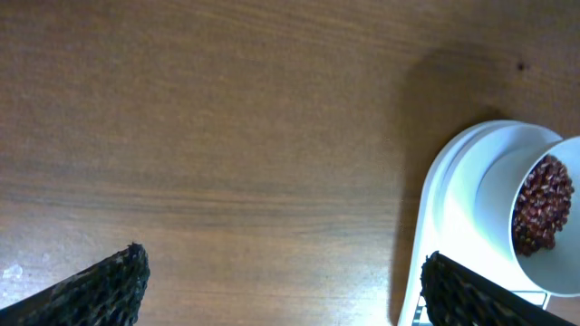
### Along the approach direction, how far is the scale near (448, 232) past the fingertips?
Estimated 0.131 m.

### Find: distance between gripper tips and the bowl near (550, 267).
It measures 0.270 m.

### What left-right shift would put the TCP in line with the scale?
0.137 m to the right, roughly.

